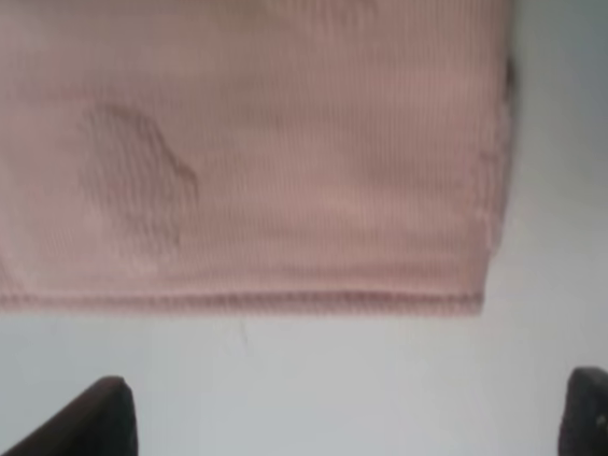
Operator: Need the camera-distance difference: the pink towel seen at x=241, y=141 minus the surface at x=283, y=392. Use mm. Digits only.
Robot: -29
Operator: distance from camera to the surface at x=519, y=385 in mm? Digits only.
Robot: 163
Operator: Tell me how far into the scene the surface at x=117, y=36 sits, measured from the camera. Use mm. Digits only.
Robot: 135
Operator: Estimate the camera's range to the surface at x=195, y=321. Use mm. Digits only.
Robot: 166
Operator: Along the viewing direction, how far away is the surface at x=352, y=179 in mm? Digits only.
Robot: 143
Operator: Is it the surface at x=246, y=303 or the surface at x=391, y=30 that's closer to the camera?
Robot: surface at x=391, y=30
